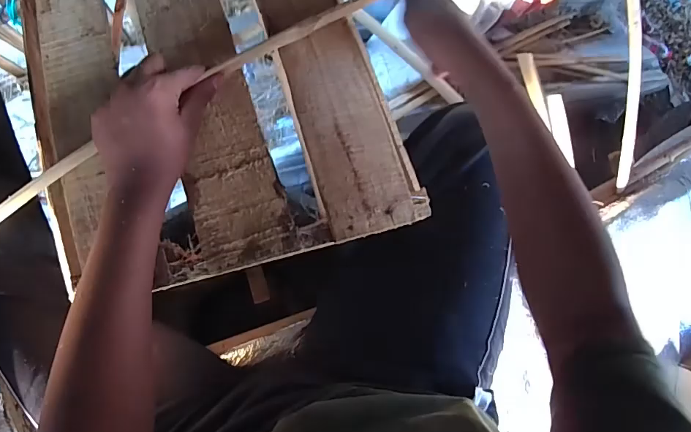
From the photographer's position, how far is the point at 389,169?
42.6 centimetres

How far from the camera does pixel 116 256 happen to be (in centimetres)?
29.8

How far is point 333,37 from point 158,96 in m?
0.200

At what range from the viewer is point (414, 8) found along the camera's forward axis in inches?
15.91

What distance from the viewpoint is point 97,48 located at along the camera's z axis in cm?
37.1

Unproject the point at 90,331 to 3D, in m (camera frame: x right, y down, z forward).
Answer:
(-0.175, 0.082, 0.270)

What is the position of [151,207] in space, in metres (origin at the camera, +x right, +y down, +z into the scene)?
(-0.148, -0.007, 0.324)

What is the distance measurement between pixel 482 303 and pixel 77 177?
0.439 metres

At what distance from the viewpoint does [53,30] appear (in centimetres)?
35.6

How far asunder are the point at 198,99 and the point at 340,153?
13.8 cm

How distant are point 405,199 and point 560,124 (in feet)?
1.222

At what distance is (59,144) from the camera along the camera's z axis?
1.140 feet

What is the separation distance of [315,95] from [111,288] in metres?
0.255

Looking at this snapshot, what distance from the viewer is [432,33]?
15.58 inches

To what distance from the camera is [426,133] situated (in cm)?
61.6

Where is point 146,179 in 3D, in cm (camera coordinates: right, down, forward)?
(-15.2, -2.9, 32.1)

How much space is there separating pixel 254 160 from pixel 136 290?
0.525 ft

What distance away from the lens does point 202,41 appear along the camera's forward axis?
0.399 m
